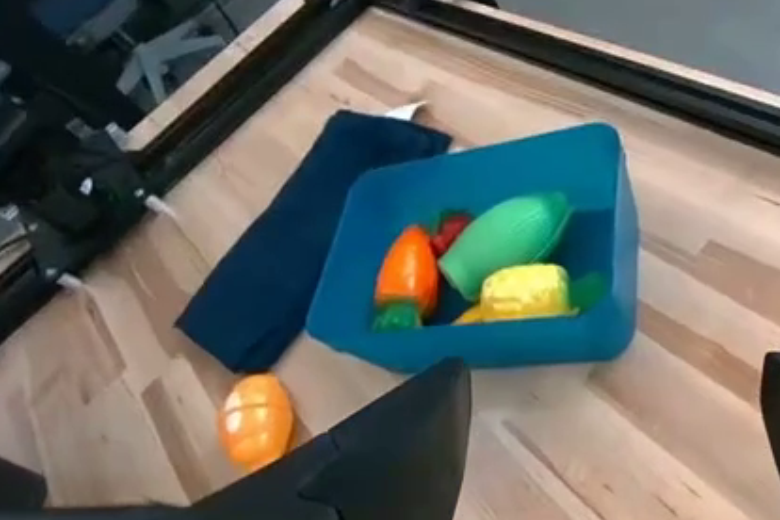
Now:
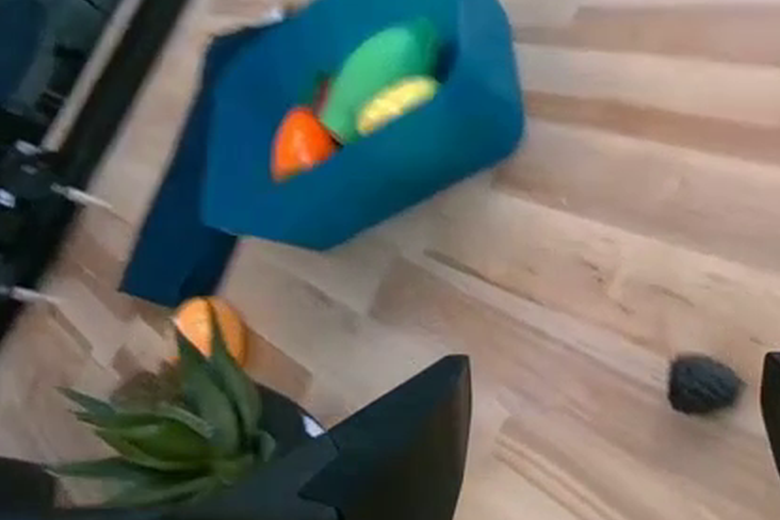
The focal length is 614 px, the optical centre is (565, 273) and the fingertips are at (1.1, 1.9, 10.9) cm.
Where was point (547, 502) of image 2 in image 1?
out of view
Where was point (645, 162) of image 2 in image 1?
[741, 425]
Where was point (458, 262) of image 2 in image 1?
[537, 449]
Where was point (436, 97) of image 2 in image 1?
[578, 311]
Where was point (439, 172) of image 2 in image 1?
[542, 356]
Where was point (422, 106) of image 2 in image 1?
[562, 316]
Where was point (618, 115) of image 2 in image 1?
[724, 365]
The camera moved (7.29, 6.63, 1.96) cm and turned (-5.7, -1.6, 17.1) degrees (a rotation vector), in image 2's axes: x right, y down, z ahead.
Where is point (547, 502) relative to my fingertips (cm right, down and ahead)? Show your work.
Same point in image 1: out of view, so can't triangulate
Depth ≈ 25.3 cm
Right of the camera = (x − centre x) × depth / focal length = (547 − 565) × 25.3 / 614 = -0.7 cm
Down from the camera = (y − centre y) × depth / focal length = (502 − 273) × 25.3 / 614 = 9.4 cm
Offset = (right, down, depth) − fingertips = (-0.7, 9.4, 25.3) − (1.1, 1.9, 10.9) = (-1.8, 7.5, 14.4) cm
Is that point where the fingertips would close? no
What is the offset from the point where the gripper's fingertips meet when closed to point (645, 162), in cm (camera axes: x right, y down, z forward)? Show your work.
Same point in image 1: (741, 425)
Lens distortion: small
With the camera's turn undone = (741, 425) rotated by (5.7, 1.6, -17.1) degrees = (785, 303)
Parallax in y = 303 − 162 = 141 px
Pixels from centre = 303 − 273 = 30 px
Depth = (focal length × move down − pixels from centre × move ahead) / parallax = (614 × 6.63 − 30 × 1.96) / 141 = (4070.82 − 58.8) / 141 = 4012.02 / 141 = 28.5 cm
Right of the camera = (x − centre x) × depth / focal length = (645 − 565) × 28.5 / 614 = 3.7 cm
Down from the camera = (y − centre y) × depth / focal length = (162 − 273) × 28.5 / 614 = -5.2 cm
Offset = (right, down, depth) − fingertips = (3.7, -5.2, 28.5) − (1.1, 1.9, 10.9) = (2.6, -7.1, 17.6) cm
Is that point where the fingertips would close? no
